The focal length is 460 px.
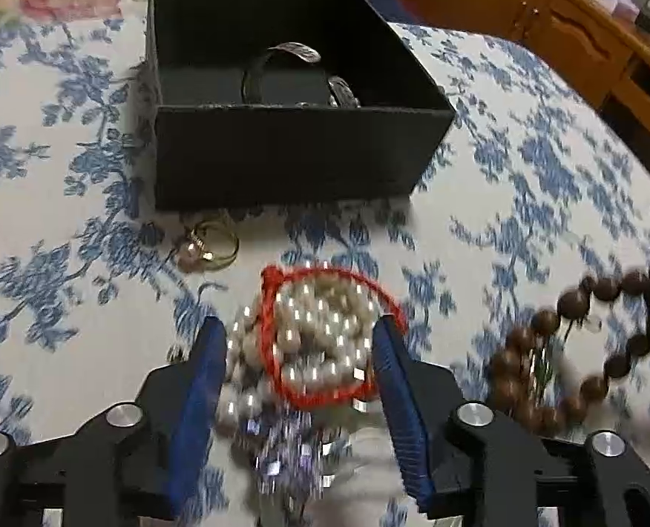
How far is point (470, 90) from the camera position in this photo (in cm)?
32.9

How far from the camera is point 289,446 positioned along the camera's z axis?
0.130 meters

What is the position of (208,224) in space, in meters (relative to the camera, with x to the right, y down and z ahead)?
(-0.049, -0.016, 0.190)

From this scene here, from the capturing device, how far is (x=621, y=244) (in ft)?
0.893

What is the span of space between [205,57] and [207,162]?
4.68 inches

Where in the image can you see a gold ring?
(209, 248)

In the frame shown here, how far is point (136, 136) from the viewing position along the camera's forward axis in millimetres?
206

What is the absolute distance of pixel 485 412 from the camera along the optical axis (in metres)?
0.079

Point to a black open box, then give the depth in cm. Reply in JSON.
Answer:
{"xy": [294, 148], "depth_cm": 17.6}

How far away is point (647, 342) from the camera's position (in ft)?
0.511

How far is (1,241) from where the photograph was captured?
15.4 centimetres

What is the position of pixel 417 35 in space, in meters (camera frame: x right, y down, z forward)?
(0.084, -0.199, 0.362)

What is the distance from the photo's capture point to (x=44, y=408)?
127 mm

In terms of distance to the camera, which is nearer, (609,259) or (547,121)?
(609,259)

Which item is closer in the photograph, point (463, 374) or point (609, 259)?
point (463, 374)

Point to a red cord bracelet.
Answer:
(317, 341)

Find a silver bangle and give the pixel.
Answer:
(302, 74)

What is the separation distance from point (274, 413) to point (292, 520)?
0.127ft

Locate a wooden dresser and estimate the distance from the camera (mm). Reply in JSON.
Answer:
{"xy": [562, 7], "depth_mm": 1138}

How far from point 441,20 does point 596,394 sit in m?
1.769

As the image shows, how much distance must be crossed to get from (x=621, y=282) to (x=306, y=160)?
14.4 cm

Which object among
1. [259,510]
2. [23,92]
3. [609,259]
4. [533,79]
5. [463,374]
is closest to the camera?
[259,510]
